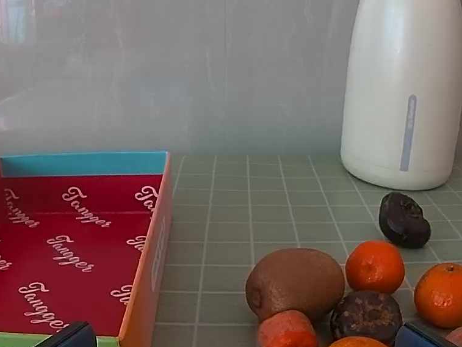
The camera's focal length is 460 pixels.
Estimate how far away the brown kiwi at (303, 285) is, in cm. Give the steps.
Actual size ≈ 6.0 cm
Opposite edges: (246, 283), (345, 287)
Apparent size = √((345 - 246)² + (287 - 283)²) = 99 px
Depth = focal length · actual size / apparent size = 460 · 6.0 / 99 = 27.9 cm
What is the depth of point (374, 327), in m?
0.241
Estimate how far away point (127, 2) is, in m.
0.501
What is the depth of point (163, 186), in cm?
32.2
